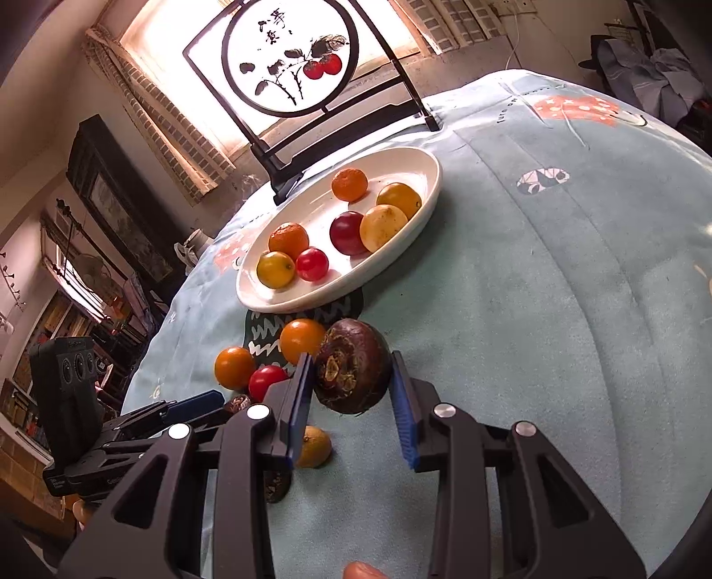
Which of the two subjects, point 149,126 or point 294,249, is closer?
point 294,249

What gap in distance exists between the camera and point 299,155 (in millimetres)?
532

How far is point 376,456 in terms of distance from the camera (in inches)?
4.92

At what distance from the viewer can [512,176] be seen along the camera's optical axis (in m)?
0.194

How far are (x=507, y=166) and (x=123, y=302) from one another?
3133 millimetres

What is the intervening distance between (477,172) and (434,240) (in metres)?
0.097

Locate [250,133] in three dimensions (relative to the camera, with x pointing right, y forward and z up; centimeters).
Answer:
(-22.2, 49.5, 34.1)

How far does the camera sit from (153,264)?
1489mm

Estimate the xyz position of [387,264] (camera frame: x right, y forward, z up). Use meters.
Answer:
(0.025, 0.199, 0.019)

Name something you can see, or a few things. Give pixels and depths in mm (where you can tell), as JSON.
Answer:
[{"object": "plate", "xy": [426, 209], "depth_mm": 189}, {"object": "dark water chestnut", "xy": [353, 364]}]

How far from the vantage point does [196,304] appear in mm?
414

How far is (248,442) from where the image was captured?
0.199 feet

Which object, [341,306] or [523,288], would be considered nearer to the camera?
[523,288]

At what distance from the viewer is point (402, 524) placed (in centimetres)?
9.1

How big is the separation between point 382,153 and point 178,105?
1.222 meters

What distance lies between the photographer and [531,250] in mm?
144

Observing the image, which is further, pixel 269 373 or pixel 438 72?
pixel 438 72

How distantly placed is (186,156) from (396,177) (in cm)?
124.2
